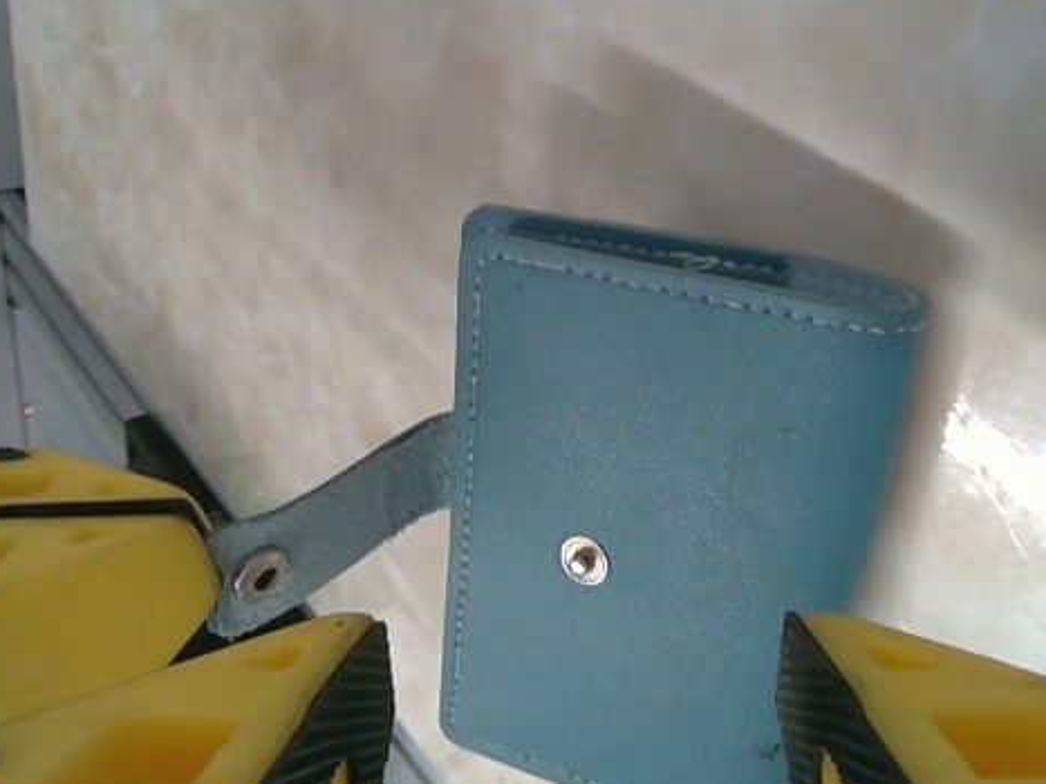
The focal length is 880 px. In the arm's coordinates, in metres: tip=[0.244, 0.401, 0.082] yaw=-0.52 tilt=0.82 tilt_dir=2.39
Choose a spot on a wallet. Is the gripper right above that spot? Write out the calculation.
Wallet: pixel (657, 464)
Where the gripper would land: (846, 493)
Error right in the picture ≈ -0.026 m
Error up in the picture ≈ 0.000 m
Picture right, in the arm's axes = (cos(yaw), sin(yaw)) = (cos(-0.52), sin(-0.52)) = (0.868, -0.497)
Picture up, in the arm's axes = (-sin(yaw), cos(yaw)) = (0.497, 0.868)
Move = error right * picture right + error up * picture up = -0.026 * (0.868, -0.497) + 0.000 * (0.497, 0.868) = (-0.023, 0.013) m
New position = tip + move = (0.244, 0.401) + (-0.023, 0.013) = (0.221, 0.414) m
Distance to move = sqrt((-0.023)^2 + 0.013^2) = 0.026 m
Lined up (within 0.02 m)? 0.026 >= 0.02, so no
